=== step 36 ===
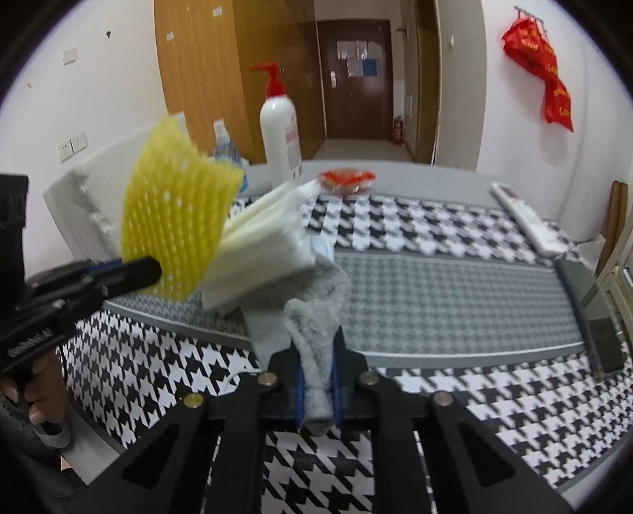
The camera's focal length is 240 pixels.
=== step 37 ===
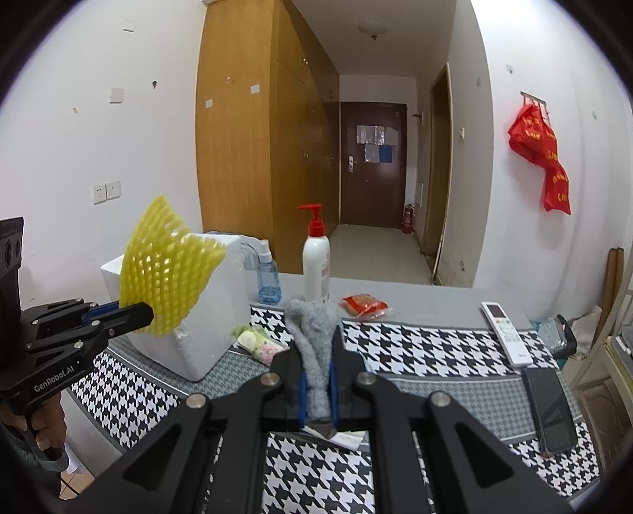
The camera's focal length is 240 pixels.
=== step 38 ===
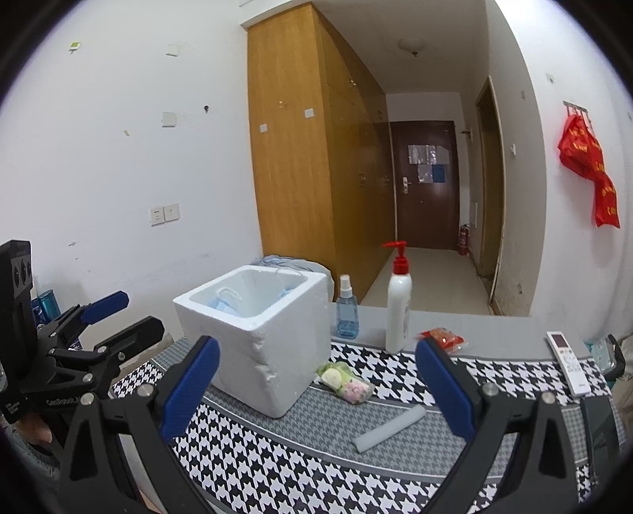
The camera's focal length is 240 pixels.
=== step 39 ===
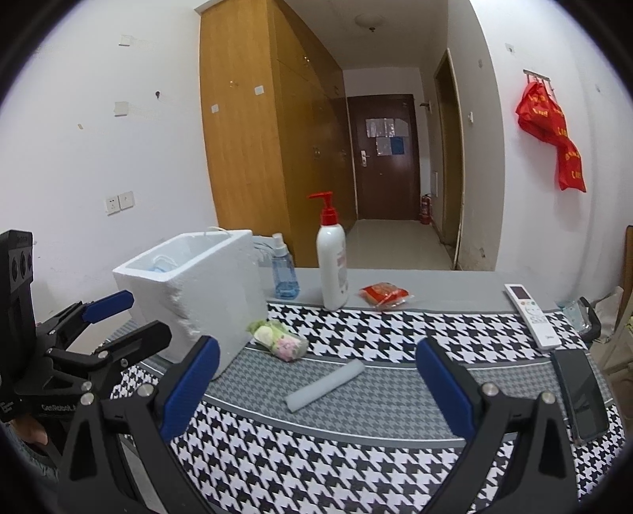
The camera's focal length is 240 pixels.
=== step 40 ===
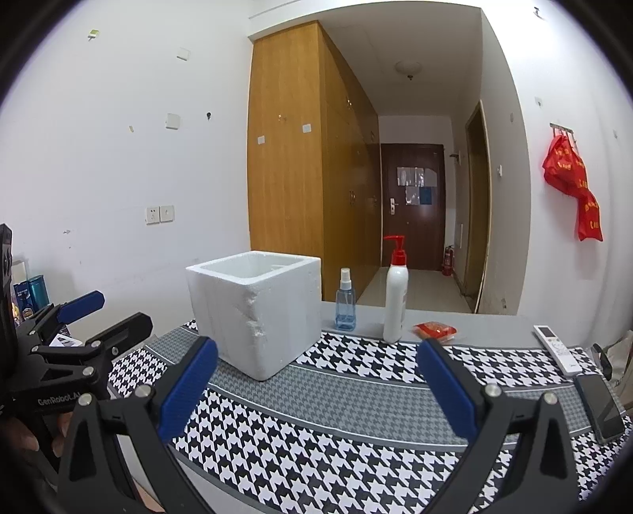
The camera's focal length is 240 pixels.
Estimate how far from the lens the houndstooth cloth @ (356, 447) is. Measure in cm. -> 21.7
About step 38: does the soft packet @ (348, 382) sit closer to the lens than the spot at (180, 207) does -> yep
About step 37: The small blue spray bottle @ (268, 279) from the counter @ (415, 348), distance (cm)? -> 29.9
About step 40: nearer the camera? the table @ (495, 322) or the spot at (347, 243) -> table @ (495, 322)
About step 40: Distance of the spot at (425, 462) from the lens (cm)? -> 17.9
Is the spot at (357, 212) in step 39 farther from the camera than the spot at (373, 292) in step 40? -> yep
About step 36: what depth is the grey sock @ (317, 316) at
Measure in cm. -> 9.8
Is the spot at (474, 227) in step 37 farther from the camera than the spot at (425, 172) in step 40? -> nope
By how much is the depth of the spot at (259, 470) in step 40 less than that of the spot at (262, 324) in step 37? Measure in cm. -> 23.9
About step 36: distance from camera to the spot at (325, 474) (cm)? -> 10.1
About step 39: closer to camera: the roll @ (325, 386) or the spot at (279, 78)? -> roll @ (325, 386)
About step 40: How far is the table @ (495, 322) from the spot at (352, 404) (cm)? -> 41.5
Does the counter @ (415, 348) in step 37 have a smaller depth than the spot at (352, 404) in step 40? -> nope
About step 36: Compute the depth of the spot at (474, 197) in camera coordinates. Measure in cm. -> 31.6
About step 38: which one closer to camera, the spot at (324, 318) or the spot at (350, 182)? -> spot at (324, 318)
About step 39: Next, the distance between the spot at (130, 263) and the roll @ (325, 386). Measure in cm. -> 34.4
